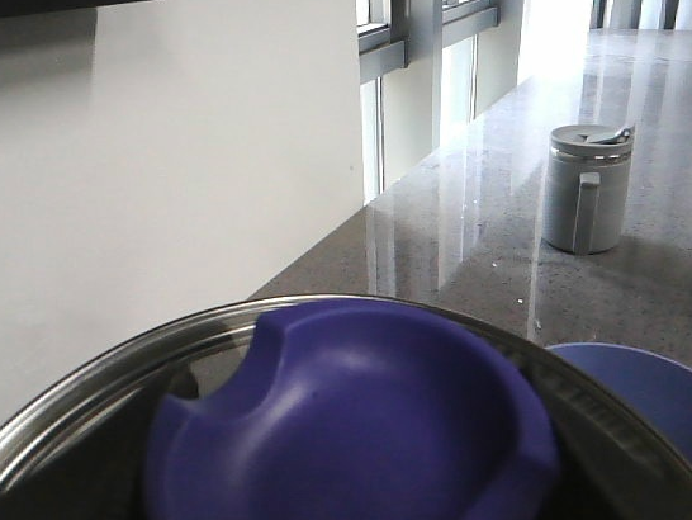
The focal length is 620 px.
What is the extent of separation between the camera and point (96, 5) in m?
0.34

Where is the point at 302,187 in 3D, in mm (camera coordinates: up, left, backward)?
(80, 48, -682)

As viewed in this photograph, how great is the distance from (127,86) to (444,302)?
0.35m

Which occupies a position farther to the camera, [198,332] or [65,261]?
[65,261]

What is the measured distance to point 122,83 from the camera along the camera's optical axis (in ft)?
1.45

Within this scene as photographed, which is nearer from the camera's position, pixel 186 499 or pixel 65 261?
pixel 186 499

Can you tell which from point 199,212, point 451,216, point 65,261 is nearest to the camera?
point 65,261

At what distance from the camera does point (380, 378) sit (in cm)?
10.1

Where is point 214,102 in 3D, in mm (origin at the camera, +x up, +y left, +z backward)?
(134, 111, -527)

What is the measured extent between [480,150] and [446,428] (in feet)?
3.16

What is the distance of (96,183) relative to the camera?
439 mm

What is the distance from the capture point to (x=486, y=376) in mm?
97

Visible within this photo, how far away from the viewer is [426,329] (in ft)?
0.34

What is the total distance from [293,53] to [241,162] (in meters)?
0.13

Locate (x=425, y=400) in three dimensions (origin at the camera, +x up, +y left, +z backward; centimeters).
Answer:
(-2.2, -1.2, -9.8)

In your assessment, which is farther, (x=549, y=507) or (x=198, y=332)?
(x=198, y=332)

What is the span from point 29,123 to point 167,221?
143 mm

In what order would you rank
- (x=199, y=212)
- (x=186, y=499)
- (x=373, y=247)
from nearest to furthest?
(x=186, y=499)
(x=199, y=212)
(x=373, y=247)

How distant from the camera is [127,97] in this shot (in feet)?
1.46

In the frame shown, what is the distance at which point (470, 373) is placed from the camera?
3.88 inches

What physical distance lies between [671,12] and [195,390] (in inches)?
91.47

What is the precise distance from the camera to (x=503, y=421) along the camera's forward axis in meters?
0.09
